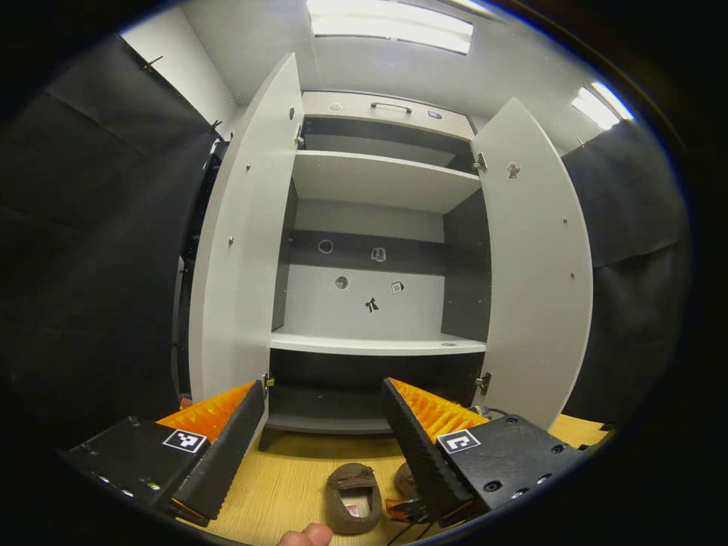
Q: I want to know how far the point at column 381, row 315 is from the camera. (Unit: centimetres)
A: 65.9 centimetres
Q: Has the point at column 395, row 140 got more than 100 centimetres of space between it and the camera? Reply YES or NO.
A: NO
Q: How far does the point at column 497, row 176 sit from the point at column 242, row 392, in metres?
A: 0.578 metres
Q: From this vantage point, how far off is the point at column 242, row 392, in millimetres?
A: 121 millimetres
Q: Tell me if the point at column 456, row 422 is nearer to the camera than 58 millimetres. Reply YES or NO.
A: NO
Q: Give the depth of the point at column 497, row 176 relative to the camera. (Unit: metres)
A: 0.430 metres
